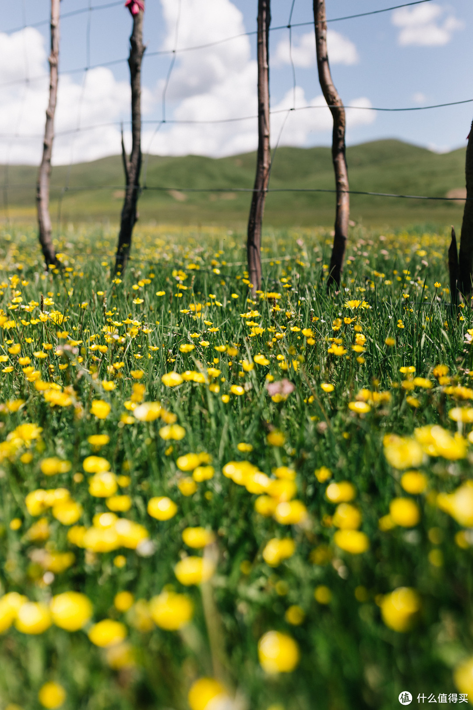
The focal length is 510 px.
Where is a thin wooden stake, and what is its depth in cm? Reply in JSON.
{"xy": [136, 146], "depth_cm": 226.9}
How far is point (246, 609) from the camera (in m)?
0.676
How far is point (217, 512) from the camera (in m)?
0.781
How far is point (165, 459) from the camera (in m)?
0.867
